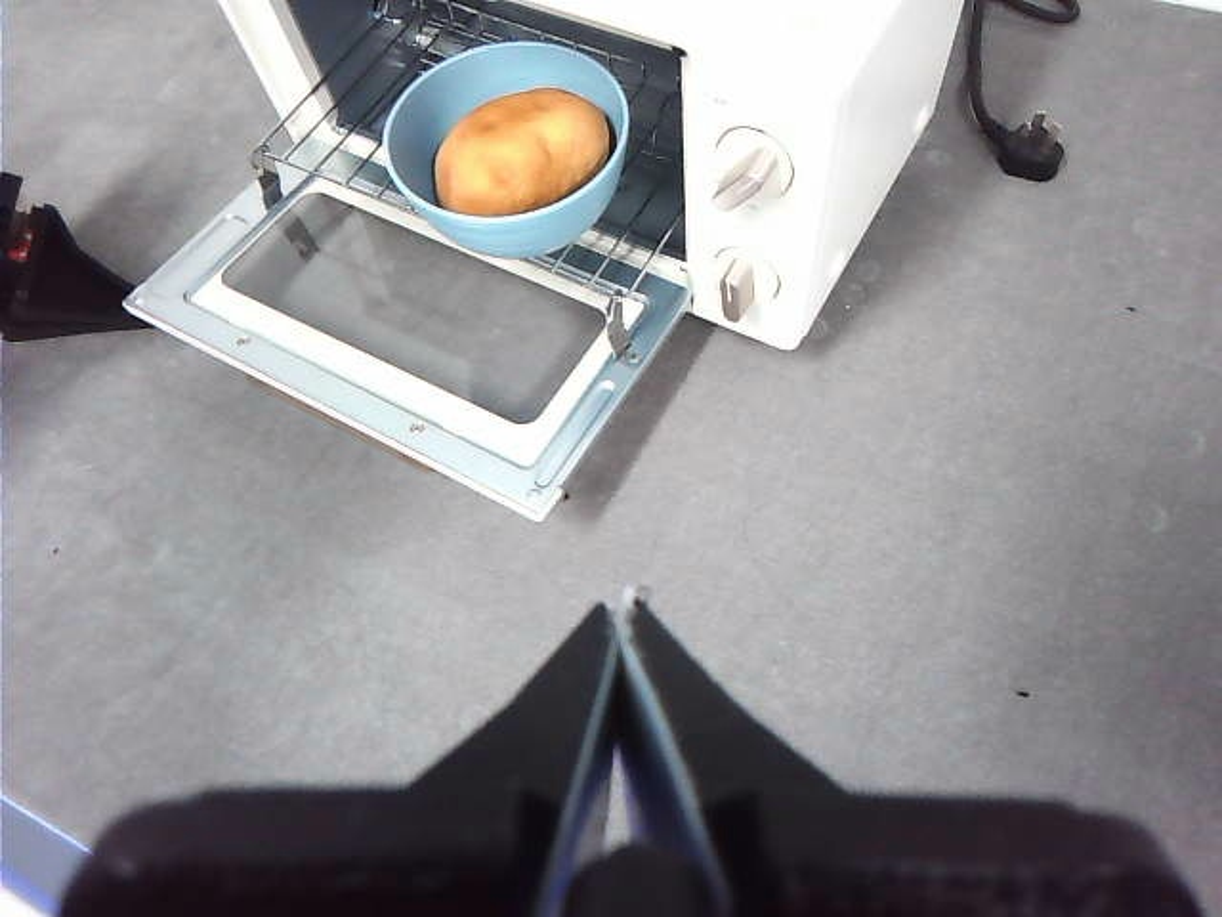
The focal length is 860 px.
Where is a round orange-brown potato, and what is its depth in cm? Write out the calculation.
Pixel: (524, 151)
Edge pixels: (436, 173), (610, 130)
Size in the image = √((610 - 436)² + (173 - 130)²) = 179 px
Real size ≈ 8.8 cm
Depth = focal length × real size / size in the image = 860 × 8.8 / 179 = 42.3 cm
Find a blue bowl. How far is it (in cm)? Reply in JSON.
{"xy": [482, 75], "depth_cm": 44.5}
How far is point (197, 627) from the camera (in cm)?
46.0
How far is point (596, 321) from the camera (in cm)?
53.8
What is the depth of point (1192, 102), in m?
0.589
